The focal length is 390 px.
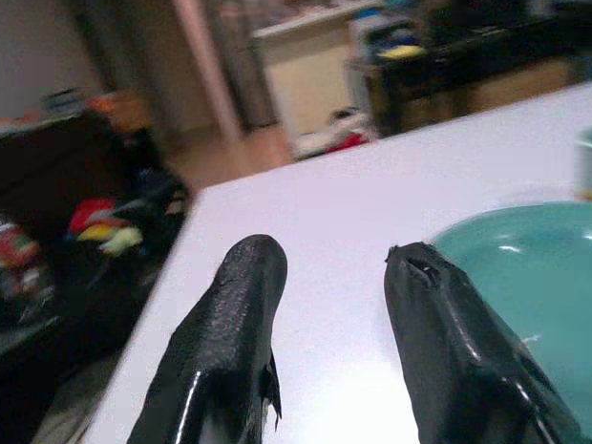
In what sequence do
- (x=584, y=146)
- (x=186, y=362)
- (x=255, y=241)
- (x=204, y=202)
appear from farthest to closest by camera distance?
(x=204, y=202) > (x=584, y=146) > (x=255, y=241) > (x=186, y=362)

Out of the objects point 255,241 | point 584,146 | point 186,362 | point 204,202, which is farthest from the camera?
point 204,202

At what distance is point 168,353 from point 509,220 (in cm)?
33.7

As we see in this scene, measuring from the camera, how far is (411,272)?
8.2cm

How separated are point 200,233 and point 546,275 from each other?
434 mm

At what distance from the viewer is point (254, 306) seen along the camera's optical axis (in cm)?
6.9

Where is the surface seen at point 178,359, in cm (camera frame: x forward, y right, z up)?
(6.1, -1.8, -2.2)

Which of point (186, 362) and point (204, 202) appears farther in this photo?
point (204, 202)

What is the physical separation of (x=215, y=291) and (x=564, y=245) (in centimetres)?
32.9

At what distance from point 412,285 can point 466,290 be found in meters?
0.012

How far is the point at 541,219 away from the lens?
323 millimetres

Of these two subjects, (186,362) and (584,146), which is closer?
(186,362)

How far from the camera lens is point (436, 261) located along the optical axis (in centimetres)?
7.9

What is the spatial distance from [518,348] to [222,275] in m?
0.054

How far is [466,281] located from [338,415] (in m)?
0.210

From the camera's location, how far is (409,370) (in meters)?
0.084

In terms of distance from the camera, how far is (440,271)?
76mm

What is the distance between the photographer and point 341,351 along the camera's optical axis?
29.5 cm

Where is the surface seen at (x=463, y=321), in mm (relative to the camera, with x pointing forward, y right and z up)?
(64, 28, -17)

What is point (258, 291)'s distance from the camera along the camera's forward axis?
0.073m

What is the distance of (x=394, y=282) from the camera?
0.306ft

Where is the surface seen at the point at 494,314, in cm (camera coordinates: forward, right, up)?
(6.7, 3.5, -1.6)

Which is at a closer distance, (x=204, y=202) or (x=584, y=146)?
(x=584, y=146)
